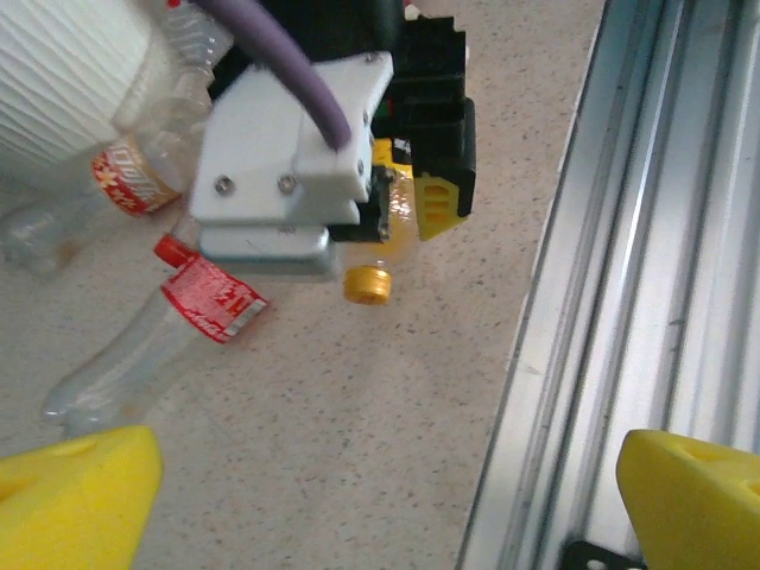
In this image, the pink-labelled bottle at (144,171) sits on the gripper's left.
In the gripper's forward direction, the gap from the tips to the labelled bottle at (371,287) measures 19.2 centimeters.
Relative to the jaws, the side-to-side position of the labelled bottle at (371,287) is 1.0 centimeters left.
The pink-labelled bottle at (144,171) has a depth from the camera of 37.9 centimeters.
